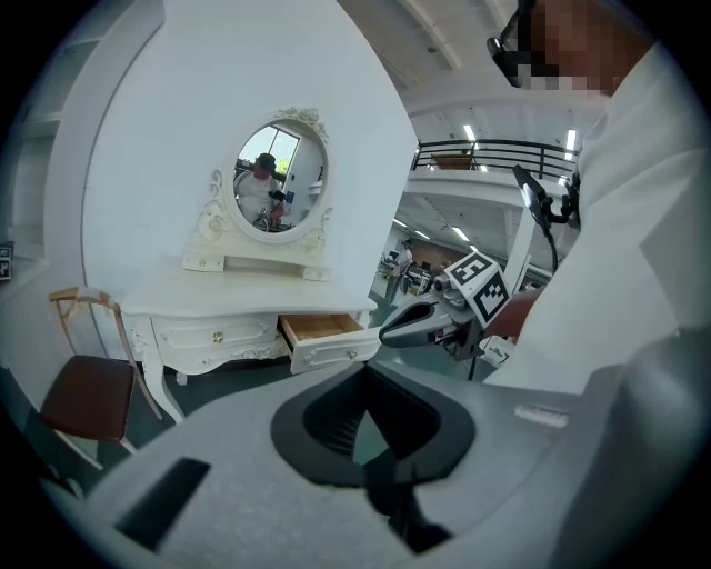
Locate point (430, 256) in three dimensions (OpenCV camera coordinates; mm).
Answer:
(2458, -950, 5468)

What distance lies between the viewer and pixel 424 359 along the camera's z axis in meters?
1.82

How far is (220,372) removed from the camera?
852mm

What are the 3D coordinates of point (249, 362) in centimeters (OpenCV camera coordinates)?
(-77.3, 56.0, 99.7)

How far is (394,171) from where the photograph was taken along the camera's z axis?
1.14m

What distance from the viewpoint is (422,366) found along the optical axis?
168.6 cm

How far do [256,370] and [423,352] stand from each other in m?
1.83

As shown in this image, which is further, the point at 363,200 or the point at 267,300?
the point at 363,200

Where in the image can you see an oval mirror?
(279, 181)

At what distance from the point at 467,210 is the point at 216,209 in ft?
13.84

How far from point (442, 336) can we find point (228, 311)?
1.767 ft

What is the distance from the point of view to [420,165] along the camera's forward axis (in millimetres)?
3101

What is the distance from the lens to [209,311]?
0.37m

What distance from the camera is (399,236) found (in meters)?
5.14

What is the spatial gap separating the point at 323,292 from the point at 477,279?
691 millimetres

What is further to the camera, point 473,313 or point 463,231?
point 463,231

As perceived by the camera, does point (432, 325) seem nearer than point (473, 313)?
No

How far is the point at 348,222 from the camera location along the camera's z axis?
3.465 feet

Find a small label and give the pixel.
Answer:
[543,416]
